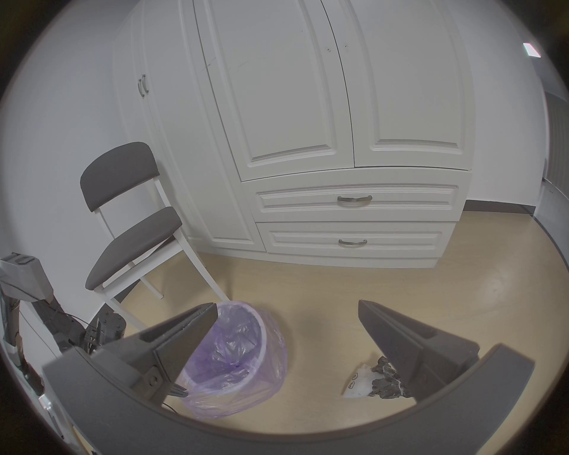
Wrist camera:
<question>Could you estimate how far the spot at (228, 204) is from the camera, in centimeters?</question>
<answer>The spot at (228, 204) sits about 65 cm away.</answer>
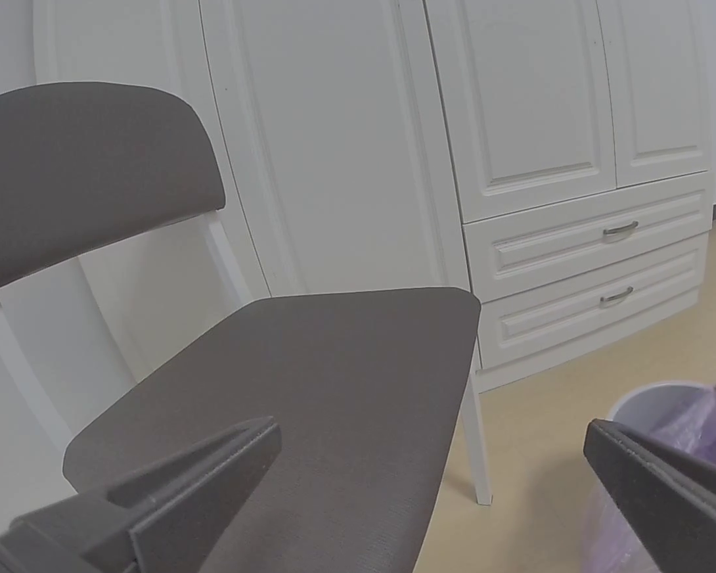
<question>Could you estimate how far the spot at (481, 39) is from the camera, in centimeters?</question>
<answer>The spot at (481, 39) sits about 51 cm away.</answer>
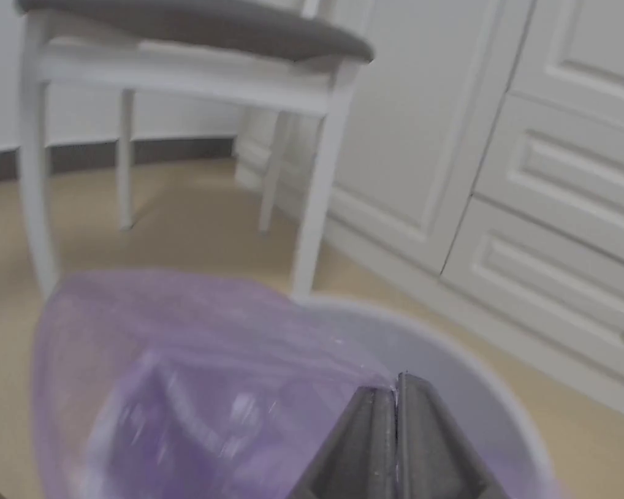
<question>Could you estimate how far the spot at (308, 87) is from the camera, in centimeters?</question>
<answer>The spot at (308, 87) sits about 32 cm away.</answer>
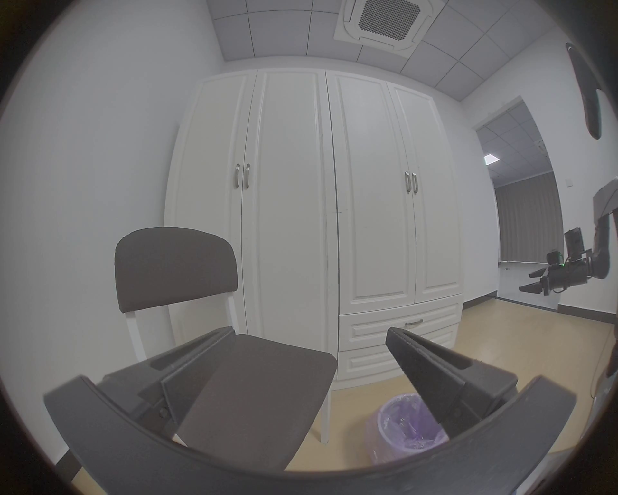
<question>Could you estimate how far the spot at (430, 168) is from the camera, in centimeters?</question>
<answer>The spot at (430, 168) sits about 74 cm away.</answer>
